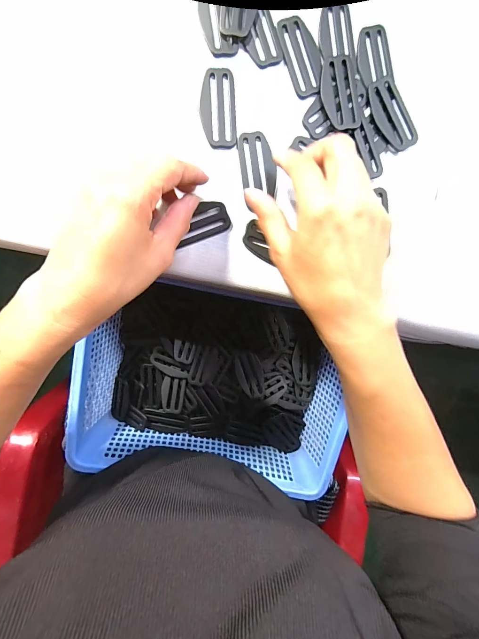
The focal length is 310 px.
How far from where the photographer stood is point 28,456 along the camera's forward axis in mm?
388

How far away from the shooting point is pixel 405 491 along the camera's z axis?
25.0 centimetres

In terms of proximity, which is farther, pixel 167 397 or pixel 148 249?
pixel 167 397

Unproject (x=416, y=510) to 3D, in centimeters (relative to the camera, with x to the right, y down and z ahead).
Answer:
(14.0, 15.1, 25.1)

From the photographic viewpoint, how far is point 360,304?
19.5 cm

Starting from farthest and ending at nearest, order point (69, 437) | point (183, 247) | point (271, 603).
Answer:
1. point (69, 437)
2. point (183, 247)
3. point (271, 603)

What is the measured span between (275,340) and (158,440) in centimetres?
19.4

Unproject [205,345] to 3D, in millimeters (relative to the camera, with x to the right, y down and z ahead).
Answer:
(-42, 32, 385)

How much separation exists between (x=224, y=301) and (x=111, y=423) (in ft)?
0.720

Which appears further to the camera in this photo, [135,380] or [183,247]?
[135,380]

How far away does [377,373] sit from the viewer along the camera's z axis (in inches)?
8.36

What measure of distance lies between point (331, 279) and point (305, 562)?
16.7cm

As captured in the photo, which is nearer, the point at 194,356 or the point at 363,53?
the point at 363,53

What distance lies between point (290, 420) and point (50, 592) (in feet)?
1.032

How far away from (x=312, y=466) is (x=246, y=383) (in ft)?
0.441

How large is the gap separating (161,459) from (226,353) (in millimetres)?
139

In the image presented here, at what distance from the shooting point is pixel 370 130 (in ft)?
0.848

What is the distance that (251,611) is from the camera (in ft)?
0.507

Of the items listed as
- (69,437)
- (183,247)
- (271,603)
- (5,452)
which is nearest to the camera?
(271,603)

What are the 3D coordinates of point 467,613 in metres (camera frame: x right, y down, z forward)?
(0.146, 0.189, 0.205)

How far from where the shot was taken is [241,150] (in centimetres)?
25.2

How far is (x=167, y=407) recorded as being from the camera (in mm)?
388

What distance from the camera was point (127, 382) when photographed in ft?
1.303
